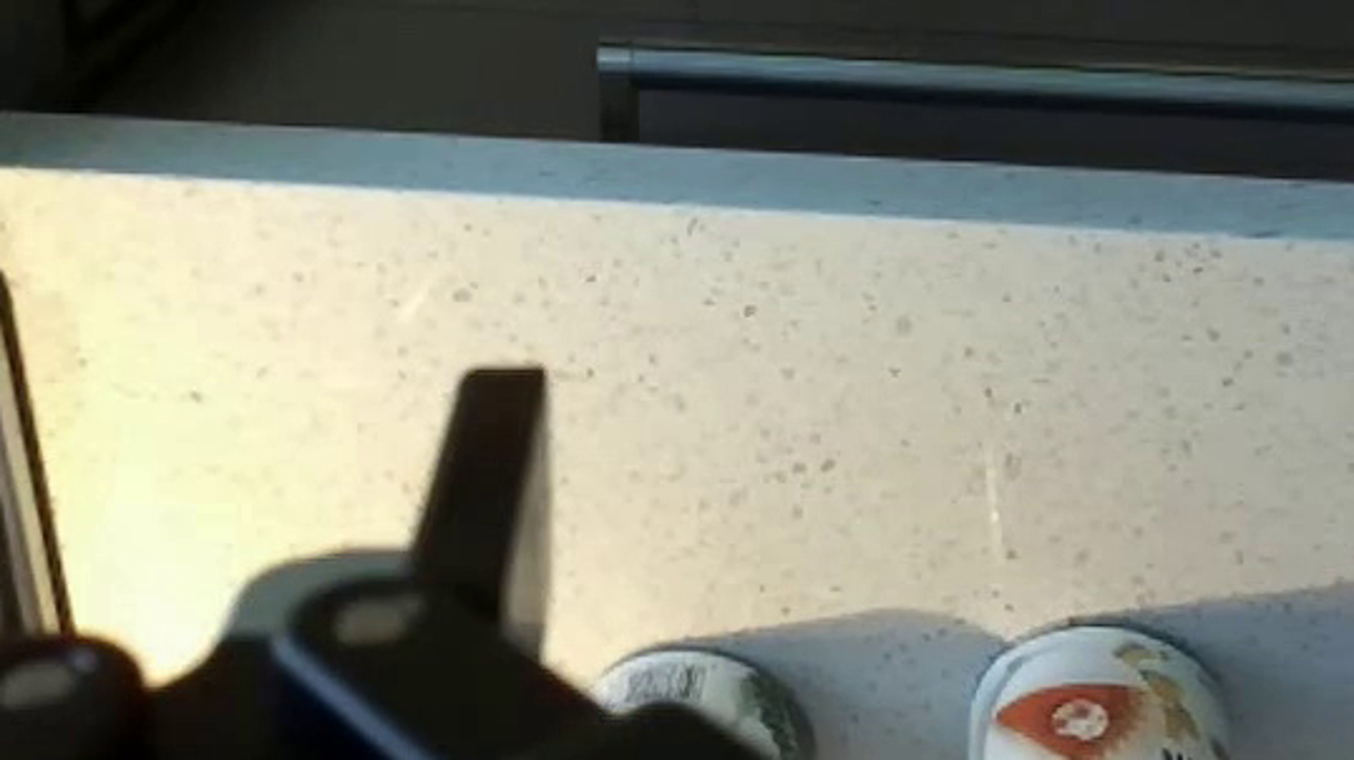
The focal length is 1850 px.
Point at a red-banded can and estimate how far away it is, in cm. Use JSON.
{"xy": [1098, 710], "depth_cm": 48.7}
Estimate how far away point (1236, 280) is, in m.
0.470
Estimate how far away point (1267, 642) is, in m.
0.518
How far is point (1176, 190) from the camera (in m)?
0.487
